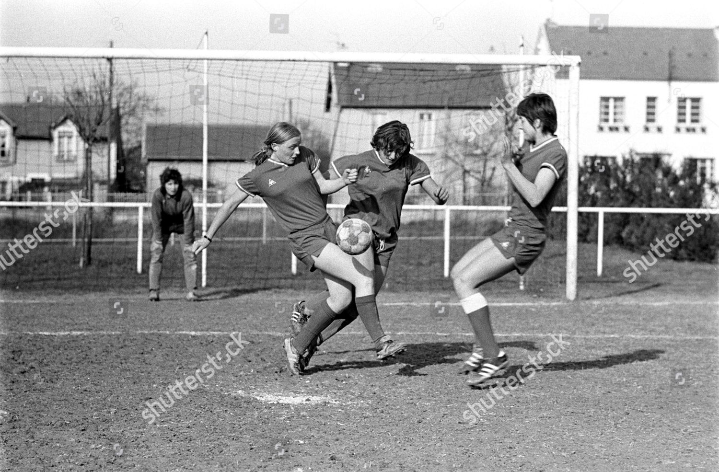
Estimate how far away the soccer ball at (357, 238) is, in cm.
613.3
